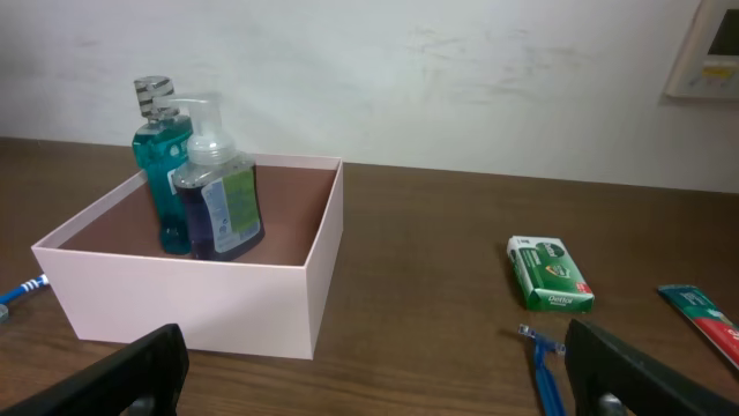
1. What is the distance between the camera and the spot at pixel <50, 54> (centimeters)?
That's 61.9 cm.
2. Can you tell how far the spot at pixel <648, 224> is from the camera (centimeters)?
I'd estimate 48.8 cm.
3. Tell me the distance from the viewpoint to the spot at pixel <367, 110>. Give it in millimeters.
It's roughly 593 mm from the lens.
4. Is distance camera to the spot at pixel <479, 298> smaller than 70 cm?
Yes.
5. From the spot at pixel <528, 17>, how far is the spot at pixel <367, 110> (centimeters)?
25.6 cm
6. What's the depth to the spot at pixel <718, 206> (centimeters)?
54.0 cm.
